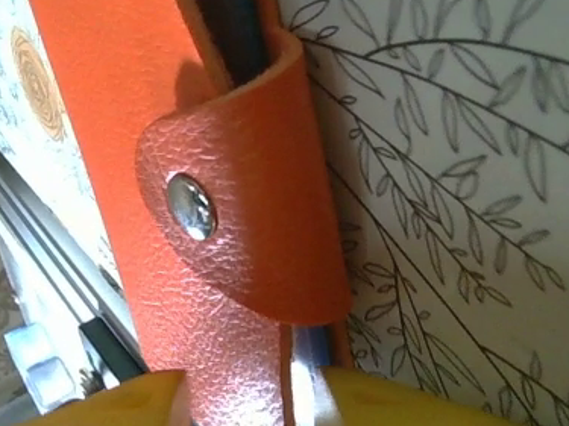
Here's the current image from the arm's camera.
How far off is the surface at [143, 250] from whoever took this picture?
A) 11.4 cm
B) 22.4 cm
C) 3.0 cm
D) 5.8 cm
A
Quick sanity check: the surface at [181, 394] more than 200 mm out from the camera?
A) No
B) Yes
A
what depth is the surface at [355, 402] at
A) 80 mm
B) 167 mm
A
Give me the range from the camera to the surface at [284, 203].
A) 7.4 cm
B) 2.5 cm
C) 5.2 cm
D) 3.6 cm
A
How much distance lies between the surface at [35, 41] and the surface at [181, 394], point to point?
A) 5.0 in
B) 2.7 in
A
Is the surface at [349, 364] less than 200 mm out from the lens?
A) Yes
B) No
A
